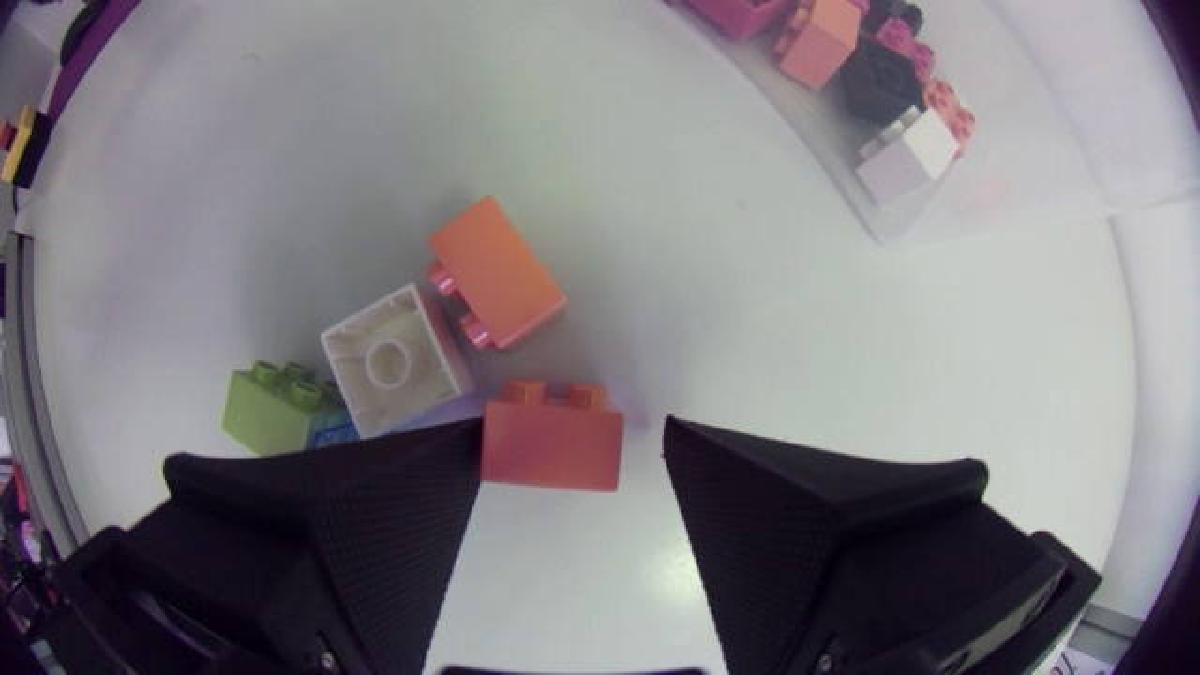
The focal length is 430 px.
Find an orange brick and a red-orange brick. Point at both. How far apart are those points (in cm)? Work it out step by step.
Orange brick: pixel (499, 272), depth ≈ 9.5 cm
Red-orange brick: pixel (554, 437), depth ≈ 9.3 cm
Offset in the image plane ≈ 3.9 cm
Depth offset = 9.5 − 9.3 = 0.2 cm
Total distance = √(offset in the image plane² + depth offset²) = √(3.9² + 0.2²) = 3.9 cm
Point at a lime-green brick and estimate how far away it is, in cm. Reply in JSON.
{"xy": [272, 405], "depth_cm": 8.9}
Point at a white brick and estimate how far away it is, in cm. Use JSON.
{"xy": [392, 357], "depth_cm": 10.4}
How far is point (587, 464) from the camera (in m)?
0.092
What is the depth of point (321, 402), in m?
0.100
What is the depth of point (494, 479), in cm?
9.4
